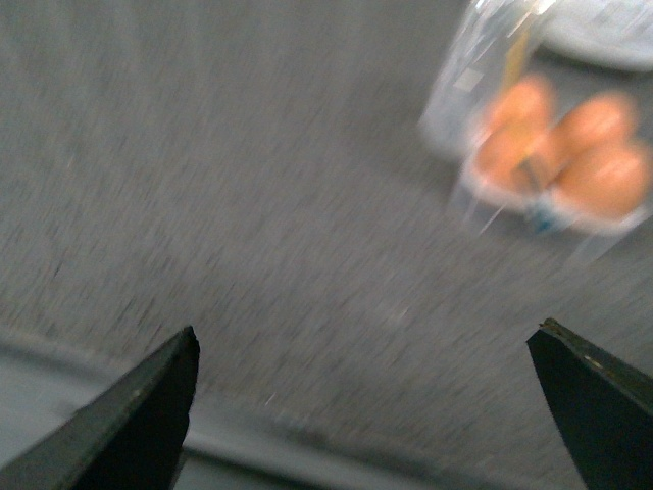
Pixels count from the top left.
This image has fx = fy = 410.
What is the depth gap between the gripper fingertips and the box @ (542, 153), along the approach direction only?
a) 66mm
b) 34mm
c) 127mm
c
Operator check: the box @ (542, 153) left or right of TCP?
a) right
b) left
a
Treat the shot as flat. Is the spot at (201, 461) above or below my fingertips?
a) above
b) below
b
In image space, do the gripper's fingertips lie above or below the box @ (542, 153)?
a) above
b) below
b
